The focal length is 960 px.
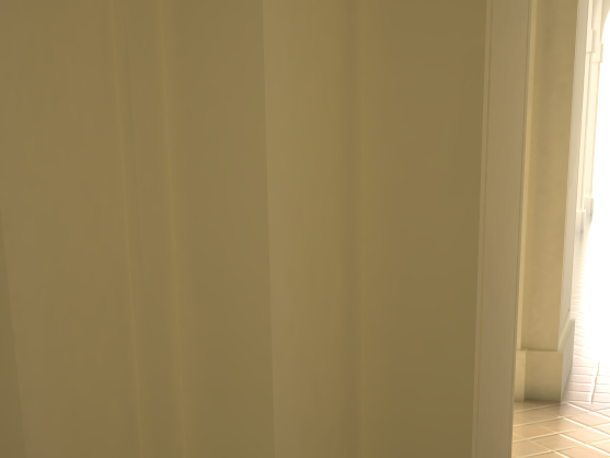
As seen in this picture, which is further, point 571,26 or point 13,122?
point 571,26

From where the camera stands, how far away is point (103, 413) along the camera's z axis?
2581 millimetres

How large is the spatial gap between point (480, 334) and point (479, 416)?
346 millimetres

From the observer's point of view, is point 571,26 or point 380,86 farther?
point 571,26

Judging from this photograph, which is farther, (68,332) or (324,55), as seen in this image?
(324,55)

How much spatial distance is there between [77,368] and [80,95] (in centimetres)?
68

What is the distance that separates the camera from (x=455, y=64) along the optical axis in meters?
3.57

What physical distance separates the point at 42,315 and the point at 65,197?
0.30m

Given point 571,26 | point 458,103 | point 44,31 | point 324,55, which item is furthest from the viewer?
point 571,26

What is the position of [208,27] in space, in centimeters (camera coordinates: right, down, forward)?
(-27, -54, 280)

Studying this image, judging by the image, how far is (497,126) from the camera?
3.93 m

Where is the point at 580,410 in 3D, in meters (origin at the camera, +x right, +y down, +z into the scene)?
(2.27, 1.47, 7.70)

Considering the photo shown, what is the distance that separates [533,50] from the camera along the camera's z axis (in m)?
7.74

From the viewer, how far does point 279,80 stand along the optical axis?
2871mm

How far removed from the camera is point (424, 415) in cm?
374

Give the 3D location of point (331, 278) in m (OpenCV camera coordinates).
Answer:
(0.09, 0.18, 3.39)

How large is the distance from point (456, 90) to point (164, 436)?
165 centimetres

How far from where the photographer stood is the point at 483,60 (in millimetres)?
3541

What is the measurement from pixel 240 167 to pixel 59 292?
68cm

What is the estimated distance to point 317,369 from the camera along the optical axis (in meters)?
3.25

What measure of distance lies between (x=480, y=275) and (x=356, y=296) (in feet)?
1.57

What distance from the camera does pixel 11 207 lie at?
87.4 inches

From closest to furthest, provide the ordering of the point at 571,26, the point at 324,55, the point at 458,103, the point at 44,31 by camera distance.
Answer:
the point at 44,31
the point at 324,55
the point at 458,103
the point at 571,26
